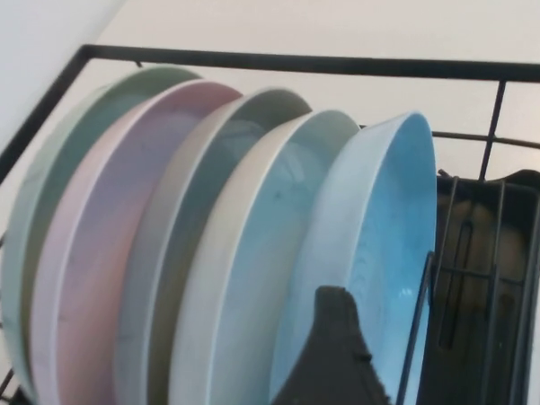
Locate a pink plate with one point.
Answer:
[101, 261]

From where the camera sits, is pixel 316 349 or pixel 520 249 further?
pixel 520 249

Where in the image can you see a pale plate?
[254,261]

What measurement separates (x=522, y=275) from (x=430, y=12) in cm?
25.2

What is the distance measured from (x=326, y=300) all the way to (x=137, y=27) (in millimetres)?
554

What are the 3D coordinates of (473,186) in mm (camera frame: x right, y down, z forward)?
(128, -10, 348)

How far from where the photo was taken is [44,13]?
572 mm

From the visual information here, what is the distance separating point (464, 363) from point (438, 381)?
1.7 centimetres

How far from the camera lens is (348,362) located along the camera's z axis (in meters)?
0.079

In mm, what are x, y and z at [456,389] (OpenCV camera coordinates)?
(97, 98, 285)

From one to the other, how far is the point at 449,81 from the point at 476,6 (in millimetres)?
85

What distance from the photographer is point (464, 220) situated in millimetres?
343

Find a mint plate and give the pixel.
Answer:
(38, 216)

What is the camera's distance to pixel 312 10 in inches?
20.42

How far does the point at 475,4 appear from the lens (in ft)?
1.487

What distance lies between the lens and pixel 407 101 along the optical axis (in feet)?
1.370

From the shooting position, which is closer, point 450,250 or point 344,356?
point 344,356

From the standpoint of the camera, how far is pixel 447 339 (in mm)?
304

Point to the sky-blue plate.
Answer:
(388, 224)

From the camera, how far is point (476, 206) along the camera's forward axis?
0.345 m
